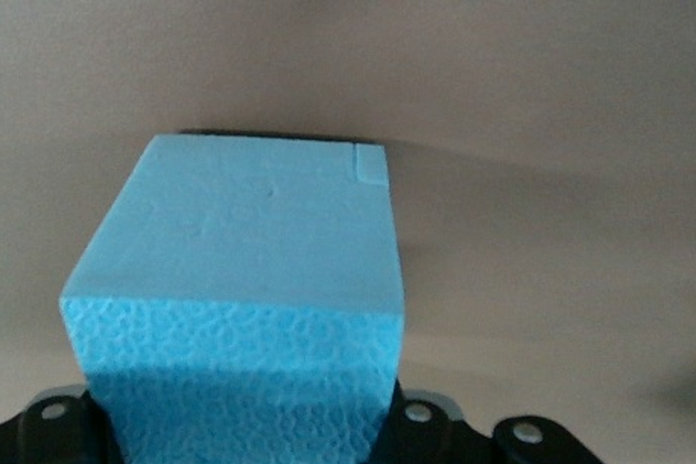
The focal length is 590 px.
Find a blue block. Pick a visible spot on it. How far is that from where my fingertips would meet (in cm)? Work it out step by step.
Where the fingertips would meet: pixel (258, 375), depth ≈ 16.4 cm
Blue block: pixel (231, 298), depth ≈ 9.8 cm
Forward = object depth - fingertip depth = 9.8 - 16.4 = -6.6 cm
Right of the fingertips ≈ 0.0 cm
Down from the fingertips ≈ -3.8 cm
Distance = sqrt(forward^2 + right^2 + down^2) = sqrt((-6.6)^2 + 0.0^2 + (-3.8)^2) = 7.6 cm
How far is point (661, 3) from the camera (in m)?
0.127
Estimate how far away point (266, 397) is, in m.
0.109
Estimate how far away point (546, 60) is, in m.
0.136
